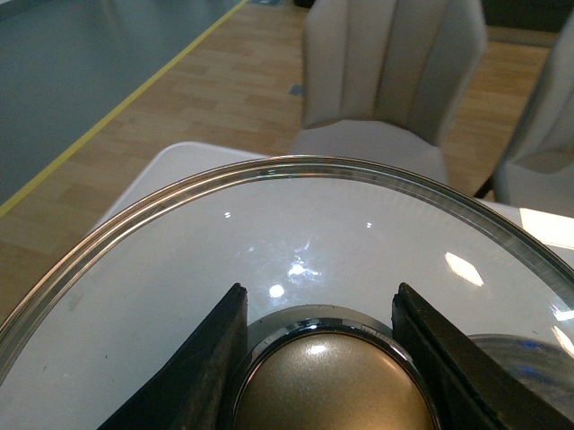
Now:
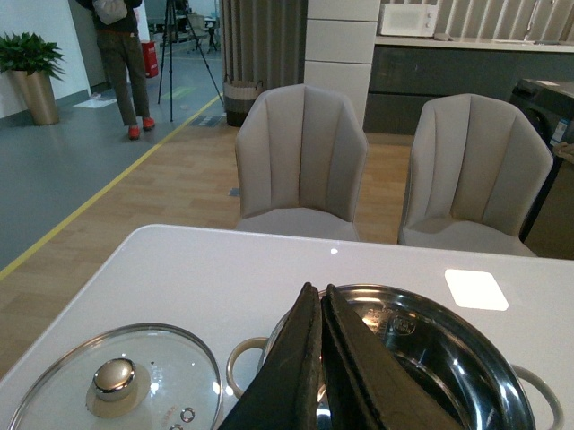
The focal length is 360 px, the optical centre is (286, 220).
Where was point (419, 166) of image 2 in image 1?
[554, 80]
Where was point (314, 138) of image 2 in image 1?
[408, 29]
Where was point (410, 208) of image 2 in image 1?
[521, 137]
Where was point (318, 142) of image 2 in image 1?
[413, 36]
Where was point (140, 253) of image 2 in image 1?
[169, 183]
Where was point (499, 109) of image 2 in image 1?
out of view
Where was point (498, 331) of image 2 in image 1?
out of view
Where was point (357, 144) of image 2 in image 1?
[469, 42]
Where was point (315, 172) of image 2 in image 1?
[401, 77]
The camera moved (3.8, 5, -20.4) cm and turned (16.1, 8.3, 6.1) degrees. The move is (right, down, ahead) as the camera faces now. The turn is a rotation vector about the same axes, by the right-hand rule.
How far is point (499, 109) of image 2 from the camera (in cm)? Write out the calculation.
Same point in image 1: out of view, so can't triangulate
Depth by eye ≈ 123.8 cm
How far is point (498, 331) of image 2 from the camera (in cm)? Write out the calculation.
Same point in image 1: out of view, so can't triangulate
Depth by eye ≈ 57.5 cm
